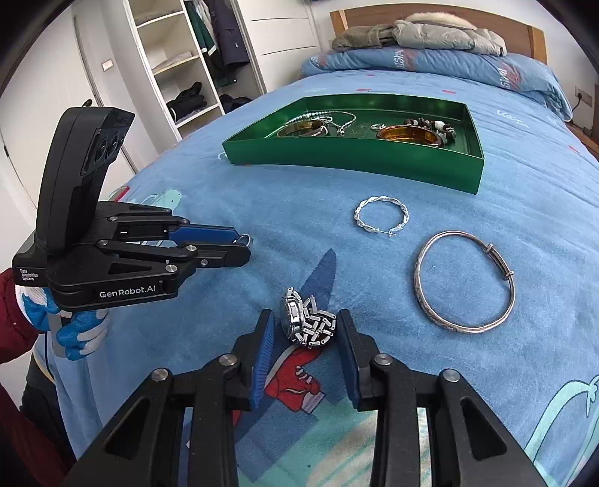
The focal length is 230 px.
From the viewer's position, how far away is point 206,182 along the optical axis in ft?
0.933

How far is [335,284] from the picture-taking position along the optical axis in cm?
13.4

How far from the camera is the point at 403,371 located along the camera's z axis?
6.8cm

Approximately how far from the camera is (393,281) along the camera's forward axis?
125mm

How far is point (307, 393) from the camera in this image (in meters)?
0.100

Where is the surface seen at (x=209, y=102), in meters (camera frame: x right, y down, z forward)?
(-0.614, -0.990, 1.154)

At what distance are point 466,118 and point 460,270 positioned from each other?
26.6 centimetres

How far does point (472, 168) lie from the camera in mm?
139

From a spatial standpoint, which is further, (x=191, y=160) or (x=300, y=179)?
(x=191, y=160)

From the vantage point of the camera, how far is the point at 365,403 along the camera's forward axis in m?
0.062

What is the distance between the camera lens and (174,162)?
0.446 metres

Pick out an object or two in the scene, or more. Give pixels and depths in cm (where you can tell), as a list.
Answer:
- twisted silver bracelet (381,217)
- silver watch (305,321): 11.6 cm
- silver bangle (464,281)
- open wardrobe (187,60)

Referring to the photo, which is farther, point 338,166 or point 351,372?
point 338,166

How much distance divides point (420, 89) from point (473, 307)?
2.106ft

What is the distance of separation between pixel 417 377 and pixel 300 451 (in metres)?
0.067

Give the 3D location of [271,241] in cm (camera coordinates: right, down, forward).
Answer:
(-2.5, -1.0, 17.1)

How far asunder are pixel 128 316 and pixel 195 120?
1.717 metres

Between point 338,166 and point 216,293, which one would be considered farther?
point 338,166
